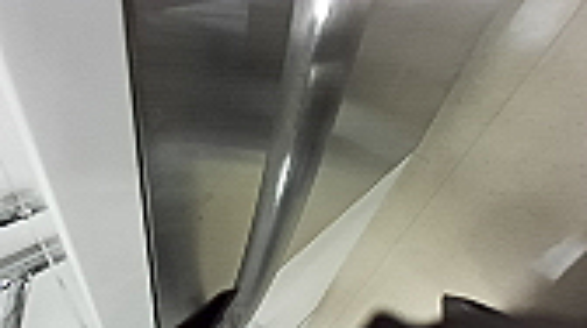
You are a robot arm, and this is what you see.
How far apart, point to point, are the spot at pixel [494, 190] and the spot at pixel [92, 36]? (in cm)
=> 94.1 cm
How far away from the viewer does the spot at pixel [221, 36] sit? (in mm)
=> 160 mm
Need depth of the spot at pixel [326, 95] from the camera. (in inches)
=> 7.0 in
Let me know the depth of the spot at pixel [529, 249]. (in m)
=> 0.819 m
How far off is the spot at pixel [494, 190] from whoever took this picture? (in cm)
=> 82.5 cm
